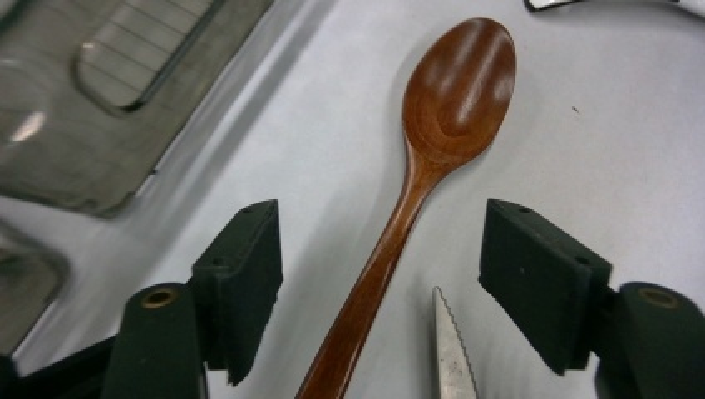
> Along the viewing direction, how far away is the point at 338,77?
Estimated at 15.6 cm.
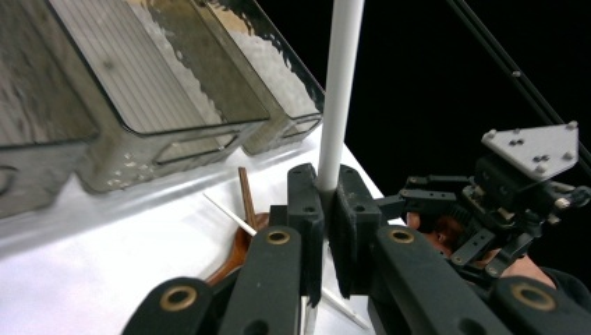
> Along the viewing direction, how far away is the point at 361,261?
Estimated at 7.7 cm.
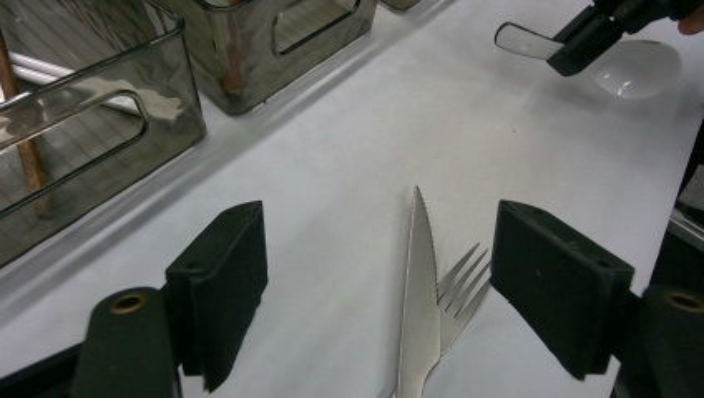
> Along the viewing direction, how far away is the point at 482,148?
Estimated at 25.6 cm.
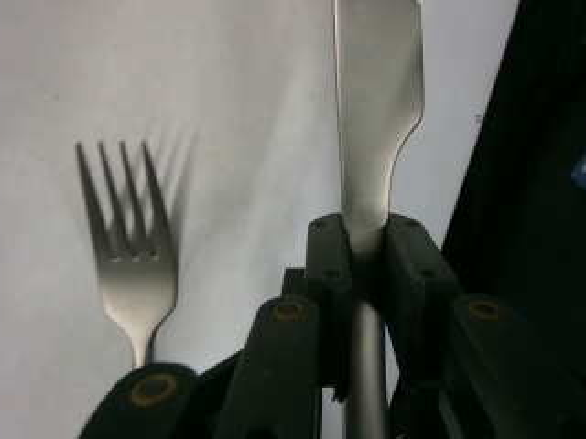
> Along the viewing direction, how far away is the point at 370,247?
Estimated at 8.8 cm.
